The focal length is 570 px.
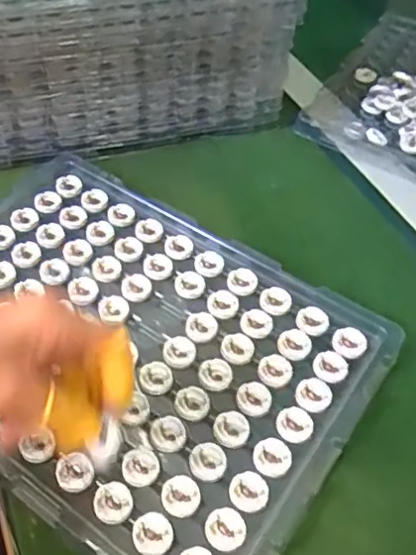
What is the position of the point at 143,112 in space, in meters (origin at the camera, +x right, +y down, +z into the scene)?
(-0.063, -0.160, 0.556)

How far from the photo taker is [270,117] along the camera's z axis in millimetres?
607

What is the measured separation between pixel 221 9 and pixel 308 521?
0.41 m

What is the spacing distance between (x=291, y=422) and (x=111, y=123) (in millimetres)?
332

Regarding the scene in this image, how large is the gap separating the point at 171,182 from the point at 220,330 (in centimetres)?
20.9

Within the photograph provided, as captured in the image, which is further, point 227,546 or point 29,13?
point 29,13

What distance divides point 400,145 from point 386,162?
1.06 inches

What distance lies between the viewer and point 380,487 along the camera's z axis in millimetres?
374

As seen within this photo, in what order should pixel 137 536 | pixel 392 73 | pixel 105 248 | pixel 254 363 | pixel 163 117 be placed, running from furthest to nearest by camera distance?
pixel 392 73 → pixel 163 117 → pixel 105 248 → pixel 254 363 → pixel 137 536

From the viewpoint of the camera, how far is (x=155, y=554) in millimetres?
328

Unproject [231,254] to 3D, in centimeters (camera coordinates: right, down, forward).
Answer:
(1.9, -2.0, 49.2)

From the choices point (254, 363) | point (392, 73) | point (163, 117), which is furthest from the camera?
point (392, 73)

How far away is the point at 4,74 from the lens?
47.5 centimetres

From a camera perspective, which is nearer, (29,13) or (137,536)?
(137,536)

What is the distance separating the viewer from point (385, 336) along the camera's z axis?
429 mm

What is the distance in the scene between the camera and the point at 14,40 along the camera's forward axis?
1.487 feet

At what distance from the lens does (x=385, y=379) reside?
0.42 m

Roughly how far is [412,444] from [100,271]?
0.859 ft

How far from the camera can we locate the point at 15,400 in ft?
0.90

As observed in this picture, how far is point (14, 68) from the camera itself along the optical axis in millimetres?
473

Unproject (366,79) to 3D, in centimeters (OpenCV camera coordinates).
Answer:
(18.7, -23.4, 69.6)

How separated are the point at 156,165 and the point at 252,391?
0.28 m
